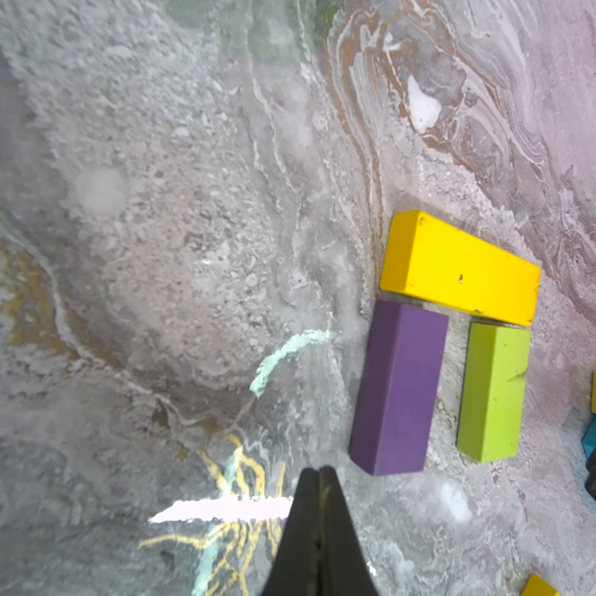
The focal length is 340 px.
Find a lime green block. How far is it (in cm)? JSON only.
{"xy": [499, 346], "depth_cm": 15.7}
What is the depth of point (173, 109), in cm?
9.5
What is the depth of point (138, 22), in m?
0.09
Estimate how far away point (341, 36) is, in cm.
12.1
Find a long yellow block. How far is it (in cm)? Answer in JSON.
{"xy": [446, 267], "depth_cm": 13.5}
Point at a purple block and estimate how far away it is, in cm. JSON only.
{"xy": [407, 334], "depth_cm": 12.6}
